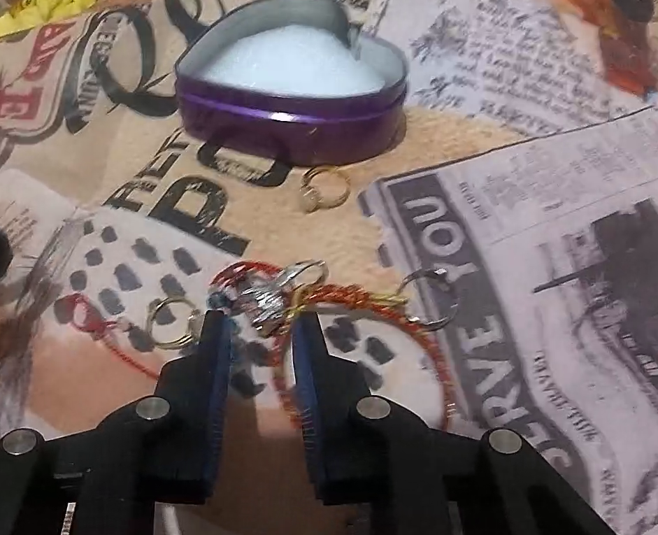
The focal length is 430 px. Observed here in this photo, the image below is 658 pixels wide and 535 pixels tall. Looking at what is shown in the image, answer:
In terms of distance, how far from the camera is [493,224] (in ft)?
0.541

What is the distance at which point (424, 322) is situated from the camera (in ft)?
0.477

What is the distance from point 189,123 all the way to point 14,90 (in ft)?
0.503

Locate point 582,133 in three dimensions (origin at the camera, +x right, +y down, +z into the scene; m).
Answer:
(0.137, -0.064, 0.192)

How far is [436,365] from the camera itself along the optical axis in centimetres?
13.8

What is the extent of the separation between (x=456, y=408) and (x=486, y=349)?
0.076 feet

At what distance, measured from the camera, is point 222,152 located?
0.584 feet

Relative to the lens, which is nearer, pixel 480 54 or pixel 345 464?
pixel 345 464

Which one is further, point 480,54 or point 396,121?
point 480,54

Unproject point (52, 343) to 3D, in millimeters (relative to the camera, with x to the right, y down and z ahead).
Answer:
(-92, 29, 124)

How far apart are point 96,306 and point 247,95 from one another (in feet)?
0.319

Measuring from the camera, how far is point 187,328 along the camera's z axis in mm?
136

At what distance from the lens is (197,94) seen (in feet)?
0.524

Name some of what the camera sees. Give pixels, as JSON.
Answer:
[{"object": "tangled bracelets", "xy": [268, 299]}, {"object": "ring", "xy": [324, 187]}]

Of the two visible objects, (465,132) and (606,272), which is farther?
(465,132)

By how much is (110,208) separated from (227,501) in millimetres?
124

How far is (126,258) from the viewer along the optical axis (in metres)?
0.145

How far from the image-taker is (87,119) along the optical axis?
0.216m
